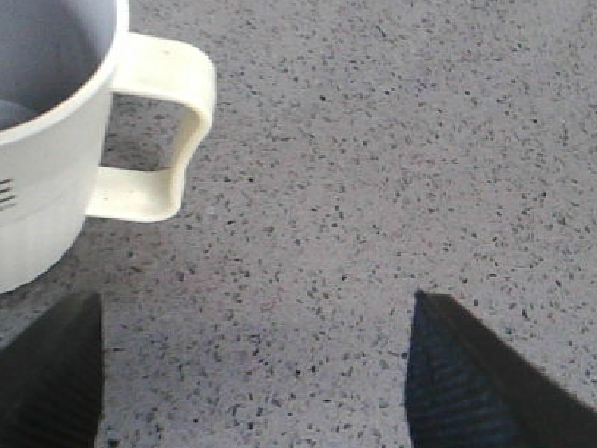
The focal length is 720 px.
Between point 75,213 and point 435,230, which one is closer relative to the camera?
point 75,213

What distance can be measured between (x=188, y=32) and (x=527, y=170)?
0.154m

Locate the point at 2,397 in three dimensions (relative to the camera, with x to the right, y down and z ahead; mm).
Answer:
(-33, 19, 80)

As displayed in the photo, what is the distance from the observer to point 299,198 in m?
0.273

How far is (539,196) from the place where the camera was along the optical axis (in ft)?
1.010

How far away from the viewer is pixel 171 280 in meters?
0.245

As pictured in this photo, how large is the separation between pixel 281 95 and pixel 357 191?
0.050 metres

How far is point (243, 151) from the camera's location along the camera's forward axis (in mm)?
275

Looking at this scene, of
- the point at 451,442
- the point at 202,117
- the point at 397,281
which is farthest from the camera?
the point at 397,281

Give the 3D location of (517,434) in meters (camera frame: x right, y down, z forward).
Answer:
(0.023, 0.022, 0.080)

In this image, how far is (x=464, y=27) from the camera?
0.341 metres

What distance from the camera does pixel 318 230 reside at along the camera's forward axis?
269mm

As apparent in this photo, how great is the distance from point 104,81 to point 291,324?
122 mm

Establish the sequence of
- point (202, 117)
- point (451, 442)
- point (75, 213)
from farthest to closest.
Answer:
point (75, 213)
point (202, 117)
point (451, 442)

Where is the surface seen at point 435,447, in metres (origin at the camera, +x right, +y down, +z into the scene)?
(0.019, 0.032, 0.108)

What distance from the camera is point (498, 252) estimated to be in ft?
0.948

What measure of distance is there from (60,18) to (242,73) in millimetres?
100

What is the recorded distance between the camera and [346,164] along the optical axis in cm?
28.6

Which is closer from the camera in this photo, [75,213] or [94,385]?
[94,385]

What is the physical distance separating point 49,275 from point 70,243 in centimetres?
1.2

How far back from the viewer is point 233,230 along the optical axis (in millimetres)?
259

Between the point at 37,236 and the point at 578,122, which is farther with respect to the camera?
the point at 578,122

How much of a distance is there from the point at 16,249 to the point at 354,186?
13.4 cm
